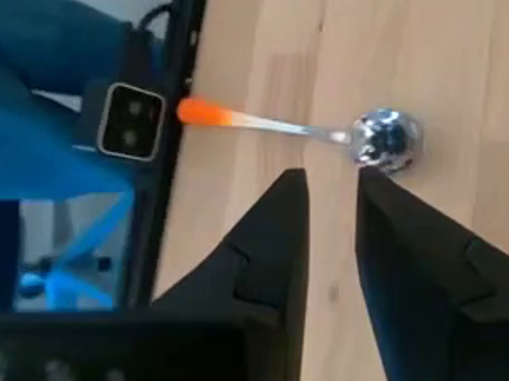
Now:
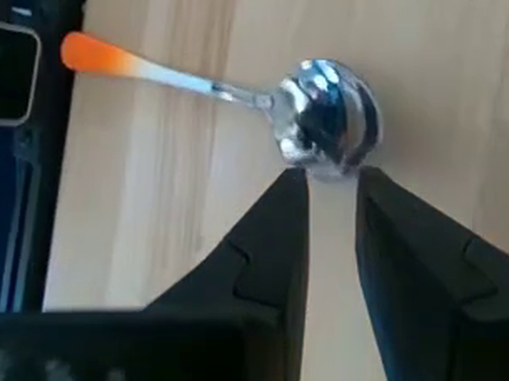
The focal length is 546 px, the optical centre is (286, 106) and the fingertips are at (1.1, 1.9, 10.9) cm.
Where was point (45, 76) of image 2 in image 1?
[165, 128]
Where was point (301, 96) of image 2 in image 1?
[368, 131]
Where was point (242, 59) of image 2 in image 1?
[323, 111]
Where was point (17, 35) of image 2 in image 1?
[152, 99]
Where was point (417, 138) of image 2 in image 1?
[438, 154]
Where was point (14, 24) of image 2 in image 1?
[150, 91]
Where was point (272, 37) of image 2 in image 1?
[344, 97]
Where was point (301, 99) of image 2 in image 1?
[368, 133]
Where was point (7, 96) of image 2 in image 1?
[143, 140]
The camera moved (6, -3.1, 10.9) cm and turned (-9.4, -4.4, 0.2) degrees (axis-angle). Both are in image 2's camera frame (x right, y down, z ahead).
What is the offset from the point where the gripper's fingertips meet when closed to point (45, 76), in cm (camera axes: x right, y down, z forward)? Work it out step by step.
Match in image 1: (165, 128)
Lens distortion: small
Corrected for the turn = (165, 128) rotated by (9.4, 4.4, -0.2) degrees = (208, 39)
Disparity in x = 208 − 45 = 163 px
Pixels from centre = 208 − 286 = -78 px
Depth = (focal length × move right − pixels from centre × move ahead) / disparity = (546 × 6 − (-78) × 10.9) / 163 = (3276 − (-850.2)) / 163 = 4126.2 / 163 = 25.3 cm
Right of the camera = (x − centre x) × depth / focal length = (45 − 286) × 25.3 / 546 = -11.2 cm
Down from the camera = (y − centre y) × depth / focal length = (76 − 106) × 25.3 / 546 = -1.4 cm
Offset = (right, down, depth) − fingertips = (-11.2, -1.4, 25.3) − (1.1, 1.9, 10.9) = (-12.3, -3.3, 14.4) cm
Is that point where the fingertips would close? no
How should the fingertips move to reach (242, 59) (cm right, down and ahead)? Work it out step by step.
Match in image 1: (323, 111)
Lens distortion: small
Corrected for the turn = (323, 111) rotated by (9.4, 4.4, -0.2) degrees = (366, 20)
Disparity in x = 366 − 242 = 124 px
Pixels from centre = 366 − 286 = 80 px
Depth = (focal length × move right − pixels from centre × move ahead) / disparity = (546 × 6 − 80 × 10.9) / 124 = (3276 − 872) / 124 = 2404 / 124 = 19.4 cm
Right of the camera = (x − centre x) × depth / focal length = (242 − 286) × 19.4 / 546 = -1.6 cm
Down from the camera = (y − centre y) × depth / focal length = (59 − 106) × 19.4 / 546 = -1.7 cm
Offset = (right, down, depth) − fingertips = (-1.6, -1.7, 19.4) − (1.1, 1.9, 10.9) = (-2.7, -3.6, 8.5) cm
Is that point where the fingertips would close? no
